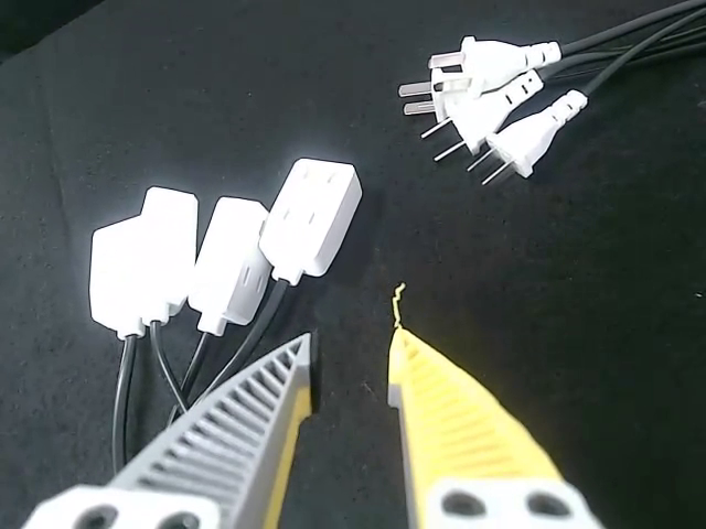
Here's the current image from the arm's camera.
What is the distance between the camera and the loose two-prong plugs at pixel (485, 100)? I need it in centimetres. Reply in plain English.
Measured from the camera, the loose two-prong plugs at pixel (485, 100) is 21.3 centimetres away.

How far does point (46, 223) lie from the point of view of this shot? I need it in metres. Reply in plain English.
The z-distance from the camera to point (46, 223) is 0.281 metres.

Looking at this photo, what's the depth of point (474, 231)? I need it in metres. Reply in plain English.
The z-distance from the camera to point (474, 231) is 0.209 metres.

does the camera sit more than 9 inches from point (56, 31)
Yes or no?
yes

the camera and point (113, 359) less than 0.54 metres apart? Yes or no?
yes

